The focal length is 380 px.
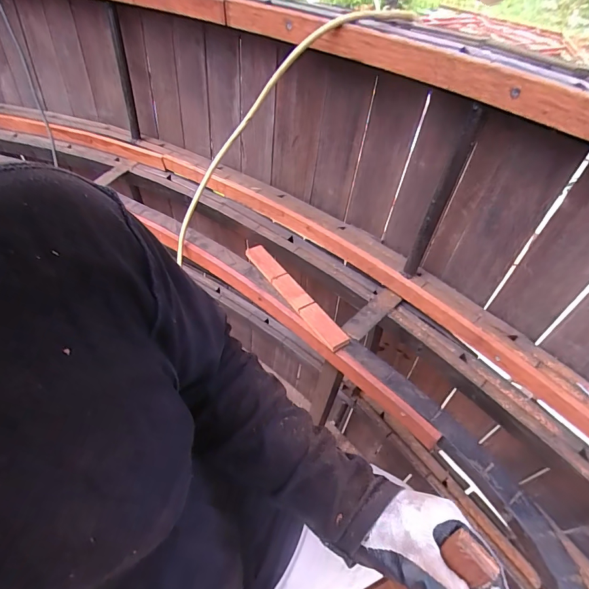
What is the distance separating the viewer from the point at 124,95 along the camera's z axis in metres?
0.84

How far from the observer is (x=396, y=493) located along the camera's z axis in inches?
12.04

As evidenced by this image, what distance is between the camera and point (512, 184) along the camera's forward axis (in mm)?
462

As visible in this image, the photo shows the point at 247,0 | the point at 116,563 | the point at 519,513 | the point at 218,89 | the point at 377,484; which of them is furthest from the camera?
the point at 218,89

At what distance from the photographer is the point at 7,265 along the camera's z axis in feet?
0.57

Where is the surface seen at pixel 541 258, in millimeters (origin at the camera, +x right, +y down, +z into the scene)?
(311, -46, 473)

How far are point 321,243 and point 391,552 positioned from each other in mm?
481

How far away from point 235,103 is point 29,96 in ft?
2.07

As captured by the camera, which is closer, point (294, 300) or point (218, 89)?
point (294, 300)

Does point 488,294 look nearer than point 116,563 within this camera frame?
No

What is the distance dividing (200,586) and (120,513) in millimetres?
141

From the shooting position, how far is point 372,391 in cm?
51.3

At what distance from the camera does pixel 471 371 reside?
528mm

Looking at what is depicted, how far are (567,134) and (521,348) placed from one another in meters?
0.27

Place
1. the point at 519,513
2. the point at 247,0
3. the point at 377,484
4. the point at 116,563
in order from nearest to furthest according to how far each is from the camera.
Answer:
the point at 116,563
the point at 377,484
the point at 519,513
the point at 247,0

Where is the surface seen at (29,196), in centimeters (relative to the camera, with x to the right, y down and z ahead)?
(-13.8, -5.1, 19.6)

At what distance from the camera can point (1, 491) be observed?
0.15 meters

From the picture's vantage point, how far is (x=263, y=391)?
1.256 ft

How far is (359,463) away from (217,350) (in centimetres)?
16.7

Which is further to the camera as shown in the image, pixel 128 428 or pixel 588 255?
pixel 588 255

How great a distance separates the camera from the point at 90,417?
189mm

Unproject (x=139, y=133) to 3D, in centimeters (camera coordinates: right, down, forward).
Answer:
(-36.0, -37.4, 87.4)

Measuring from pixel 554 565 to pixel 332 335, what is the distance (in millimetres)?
340
